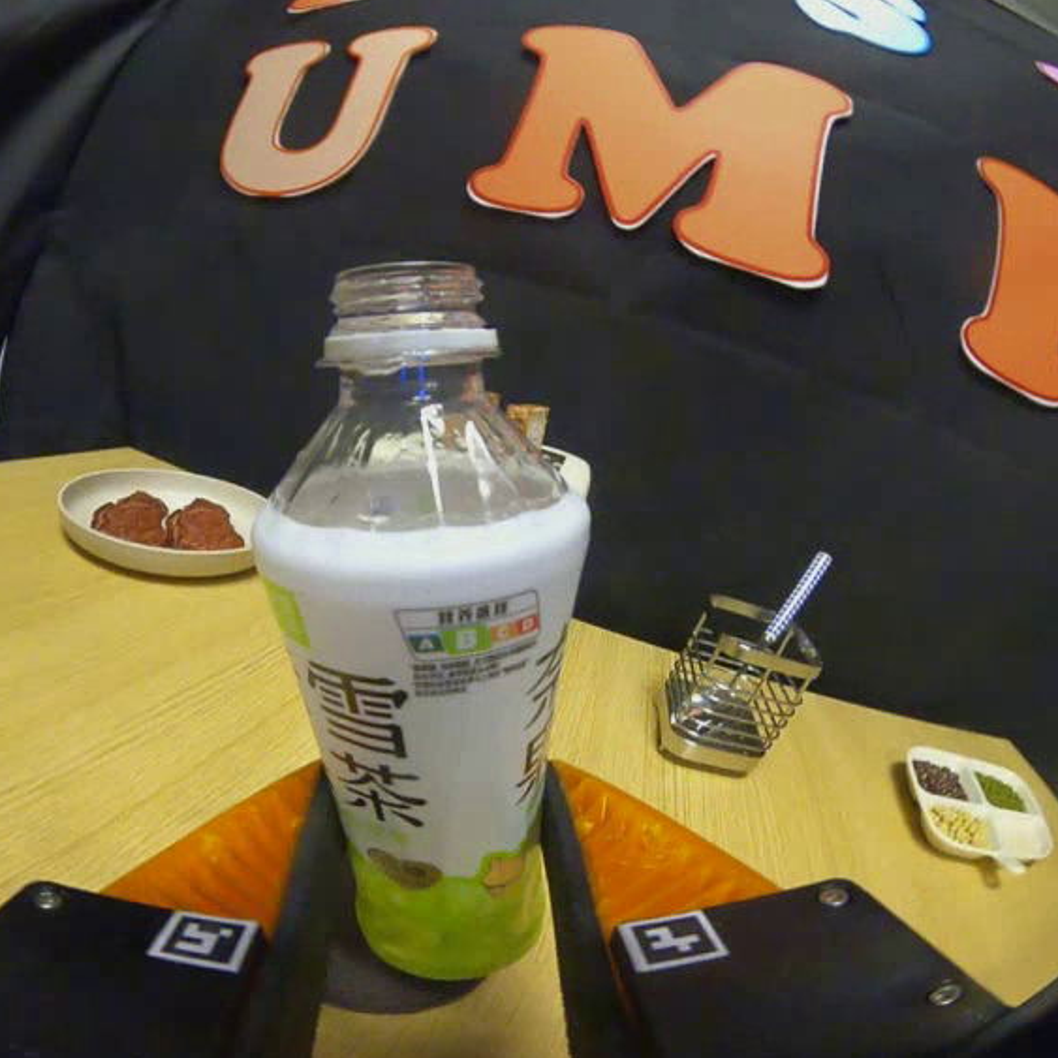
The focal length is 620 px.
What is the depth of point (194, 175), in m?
0.607
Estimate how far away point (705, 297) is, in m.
0.426
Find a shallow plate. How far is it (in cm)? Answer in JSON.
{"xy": [158, 559], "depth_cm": 37.1}
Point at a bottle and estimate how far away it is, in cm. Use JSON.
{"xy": [425, 521], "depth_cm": 8.1}
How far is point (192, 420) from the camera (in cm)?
67.4
